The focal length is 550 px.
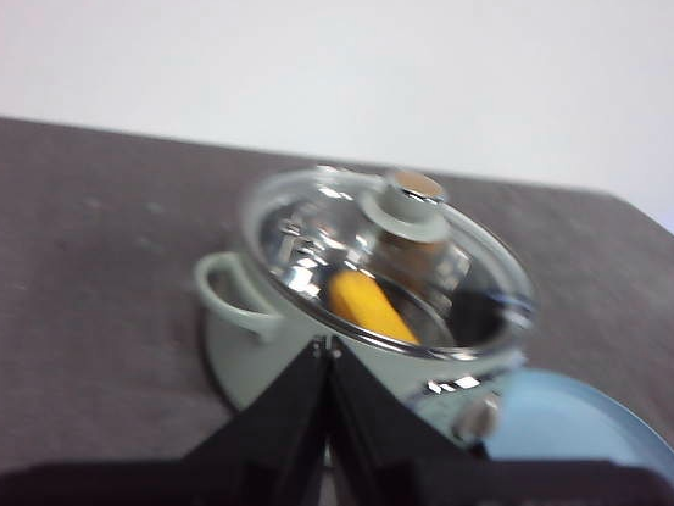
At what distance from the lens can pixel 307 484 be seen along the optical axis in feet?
0.343

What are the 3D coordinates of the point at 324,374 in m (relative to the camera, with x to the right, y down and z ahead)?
(-0.002, 0.024, 0.111)

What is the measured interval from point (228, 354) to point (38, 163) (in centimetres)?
39.8

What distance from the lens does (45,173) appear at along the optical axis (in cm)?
62.2

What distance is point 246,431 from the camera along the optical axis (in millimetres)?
87

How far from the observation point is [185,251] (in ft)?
1.893

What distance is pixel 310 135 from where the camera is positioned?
2.873 feet

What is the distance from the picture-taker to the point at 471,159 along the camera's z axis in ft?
3.303

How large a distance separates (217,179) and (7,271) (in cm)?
30.3

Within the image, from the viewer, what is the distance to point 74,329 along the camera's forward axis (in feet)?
1.459

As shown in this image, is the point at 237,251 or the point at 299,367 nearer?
the point at 299,367

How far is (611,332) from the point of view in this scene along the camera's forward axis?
689 millimetres

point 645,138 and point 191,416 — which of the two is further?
point 645,138

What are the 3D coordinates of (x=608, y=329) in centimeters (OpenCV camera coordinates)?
(33.4, 9.4, 69.4)

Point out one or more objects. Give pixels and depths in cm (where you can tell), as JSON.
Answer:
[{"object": "steamer", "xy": [343, 313]}, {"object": "yellow corn", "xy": [368, 306], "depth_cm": 45.6}]

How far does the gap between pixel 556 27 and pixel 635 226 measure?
397 mm

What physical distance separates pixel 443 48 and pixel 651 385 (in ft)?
1.809

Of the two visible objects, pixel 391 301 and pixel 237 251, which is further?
pixel 391 301
